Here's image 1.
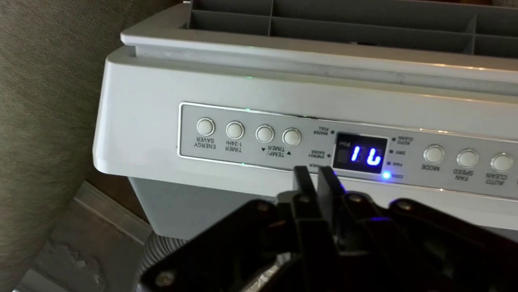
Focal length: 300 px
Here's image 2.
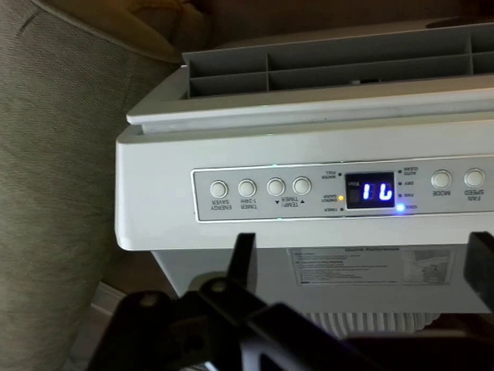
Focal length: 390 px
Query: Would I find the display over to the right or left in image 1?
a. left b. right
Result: b
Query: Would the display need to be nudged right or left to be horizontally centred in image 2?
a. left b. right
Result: a
